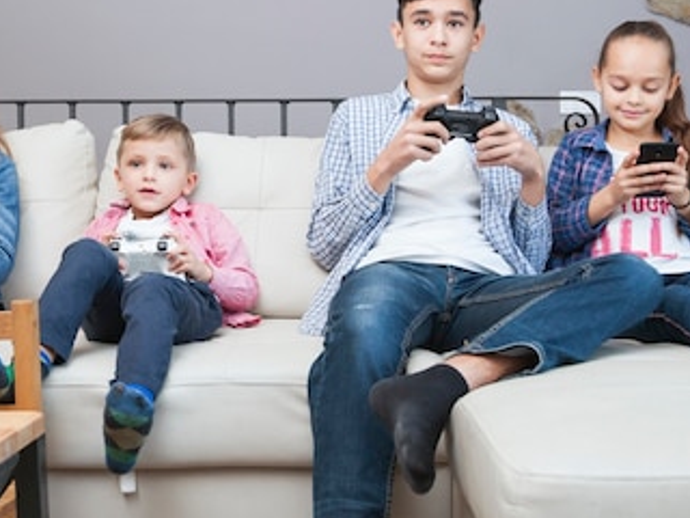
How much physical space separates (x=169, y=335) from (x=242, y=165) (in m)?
0.65

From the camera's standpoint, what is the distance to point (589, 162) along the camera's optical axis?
1964 millimetres

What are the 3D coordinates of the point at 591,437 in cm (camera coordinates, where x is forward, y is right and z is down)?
(106, 26, 19)

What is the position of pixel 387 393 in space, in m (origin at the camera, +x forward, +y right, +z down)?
(1.25, 0.05, 0.17)

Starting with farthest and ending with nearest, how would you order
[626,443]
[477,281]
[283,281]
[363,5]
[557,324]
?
[363,5], [283,281], [477,281], [557,324], [626,443]

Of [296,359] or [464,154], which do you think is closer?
[296,359]

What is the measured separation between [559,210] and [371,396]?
816mm

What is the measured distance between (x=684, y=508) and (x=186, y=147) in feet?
4.16

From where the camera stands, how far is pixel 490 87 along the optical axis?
3282 mm

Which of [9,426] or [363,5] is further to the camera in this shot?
[363,5]

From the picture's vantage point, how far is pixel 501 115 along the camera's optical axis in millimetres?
1962

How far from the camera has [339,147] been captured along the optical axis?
6.20 ft

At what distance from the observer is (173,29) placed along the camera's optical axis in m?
3.28

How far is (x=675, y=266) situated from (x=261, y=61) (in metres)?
1.83

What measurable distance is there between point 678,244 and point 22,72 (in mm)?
2314

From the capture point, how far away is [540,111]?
3.31 m

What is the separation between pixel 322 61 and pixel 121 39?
690mm

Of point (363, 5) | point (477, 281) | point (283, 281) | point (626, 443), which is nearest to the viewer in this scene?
point (626, 443)

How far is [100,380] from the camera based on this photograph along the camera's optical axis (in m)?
1.52

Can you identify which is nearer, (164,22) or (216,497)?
(216,497)

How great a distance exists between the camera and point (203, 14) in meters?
3.28

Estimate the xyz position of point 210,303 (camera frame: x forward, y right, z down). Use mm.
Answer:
(1792, -248, 81)

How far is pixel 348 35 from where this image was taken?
10.7ft
